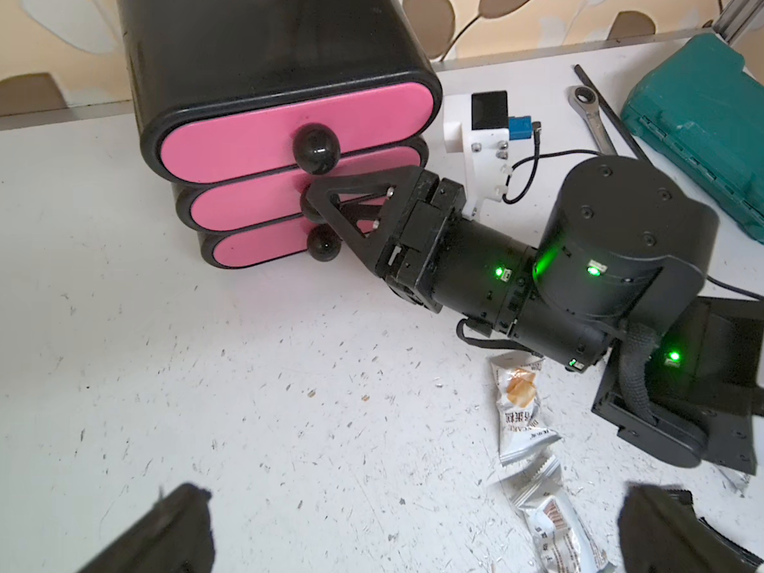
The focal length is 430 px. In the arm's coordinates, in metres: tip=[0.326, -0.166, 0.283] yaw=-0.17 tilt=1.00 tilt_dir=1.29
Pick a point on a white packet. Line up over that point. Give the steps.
White packet: at (573, 557)
Going straight down, the gripper lands at: (361, 518)
Offset right in the image ≈ 0.168 m
Offset up in the image ≈ -0.025 m
Image right, in the arm's axes = (cos(yaw), sin(yaw)) = (cos(-0.17), sin(-0.17)) = (0.986, -0.169)
Image up, in the arm's axes = (-sin(yaw), cos(yaw)) = (0.169, 0.986)
Move = offset right × image right + offset up × image up = 0.168 × (0.986, -0.169) + (-0.025) × (0.169, 0.986) = (0.161, -0.053) m
Target = tip + move = (0.326, -0.166) + (0.161, -0.053) = (0.487, -0.219) m
Length of the move = √(0.161² + (-0.053)²) = 0.169 m
Lined up before moving (within 0.02 m)? 0.169 ≥ 0.02, so no
